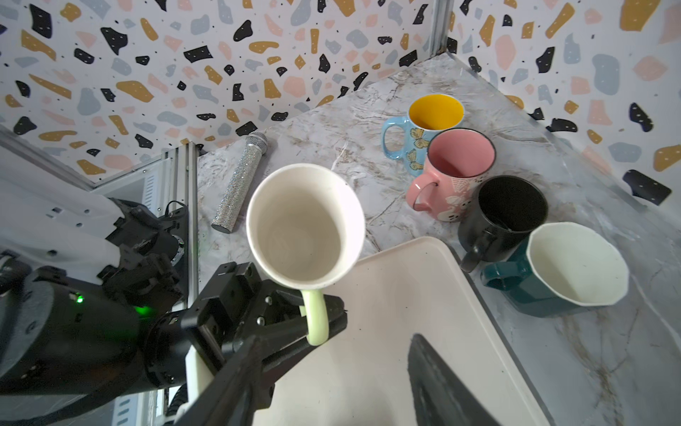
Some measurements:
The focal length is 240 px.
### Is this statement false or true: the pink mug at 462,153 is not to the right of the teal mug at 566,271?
True

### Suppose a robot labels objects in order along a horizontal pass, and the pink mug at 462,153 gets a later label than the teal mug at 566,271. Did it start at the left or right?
Right

